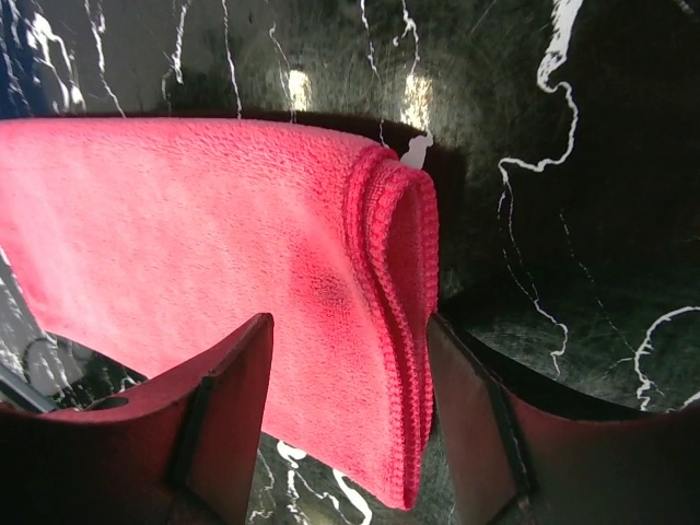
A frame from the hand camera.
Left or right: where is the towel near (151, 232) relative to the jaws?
left

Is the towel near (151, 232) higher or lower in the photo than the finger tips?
In the photo, the towel near (151, 232) appears higher than the finger tips.

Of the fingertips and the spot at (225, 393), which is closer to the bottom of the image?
The spot at (225, 393) is nearer the bottom of the image than the fingertips.

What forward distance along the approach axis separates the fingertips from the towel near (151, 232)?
It's 5.5 centimetres.

